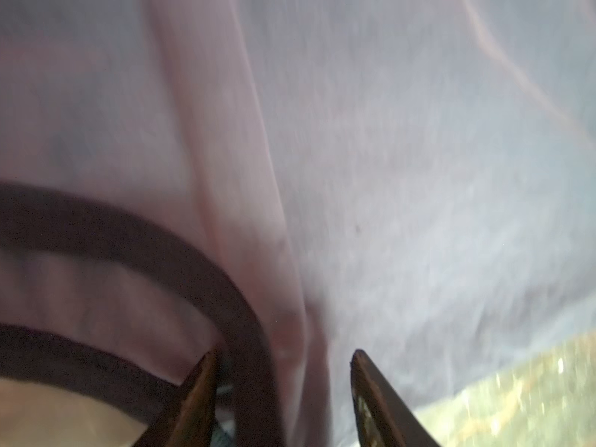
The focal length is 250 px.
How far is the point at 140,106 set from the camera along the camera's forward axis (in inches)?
2.99

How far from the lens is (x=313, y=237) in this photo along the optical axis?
0.103 metres

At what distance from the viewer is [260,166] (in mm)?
92

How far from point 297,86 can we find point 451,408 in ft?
0.593

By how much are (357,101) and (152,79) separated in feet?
0.239

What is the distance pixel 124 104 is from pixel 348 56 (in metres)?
0.079

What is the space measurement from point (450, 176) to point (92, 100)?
5.53 inches

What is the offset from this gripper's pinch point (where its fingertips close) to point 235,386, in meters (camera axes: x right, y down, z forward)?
(-0.019, 0.010, 0.004)

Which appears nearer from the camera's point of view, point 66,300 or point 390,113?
point 66,300

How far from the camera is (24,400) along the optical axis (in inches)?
2.95

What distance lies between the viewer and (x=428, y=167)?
11.4cm

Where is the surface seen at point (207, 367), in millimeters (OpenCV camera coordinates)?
(-31, 45, 84)

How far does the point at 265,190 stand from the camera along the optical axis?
0.094 meters

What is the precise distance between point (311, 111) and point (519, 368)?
20.1cm

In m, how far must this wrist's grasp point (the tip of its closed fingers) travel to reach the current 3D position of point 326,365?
0.029

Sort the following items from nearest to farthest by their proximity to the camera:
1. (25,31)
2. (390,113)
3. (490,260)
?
(25,31)
(390,113)
(490,260)

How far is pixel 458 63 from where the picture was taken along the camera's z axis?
11.2cm

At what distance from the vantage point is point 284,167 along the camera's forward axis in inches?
3.72

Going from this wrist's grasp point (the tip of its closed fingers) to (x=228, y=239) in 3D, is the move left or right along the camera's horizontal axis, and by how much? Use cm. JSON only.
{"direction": "left", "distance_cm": 2.0}

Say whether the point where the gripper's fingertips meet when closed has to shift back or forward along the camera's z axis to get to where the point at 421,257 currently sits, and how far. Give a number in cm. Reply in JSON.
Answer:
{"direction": "forward", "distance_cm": 2.5}

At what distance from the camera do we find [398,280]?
4.63 inches

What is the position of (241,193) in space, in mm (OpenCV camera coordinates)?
(-21, -10, 91)

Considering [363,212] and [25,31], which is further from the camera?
[363,212]

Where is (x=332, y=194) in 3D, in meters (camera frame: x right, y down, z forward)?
(0.014, -0.011, 0.102)

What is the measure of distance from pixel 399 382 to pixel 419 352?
1.7 centimetres

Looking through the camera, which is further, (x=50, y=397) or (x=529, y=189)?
(x=529, y=189)

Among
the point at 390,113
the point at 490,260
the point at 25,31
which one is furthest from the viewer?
the point at 490,260
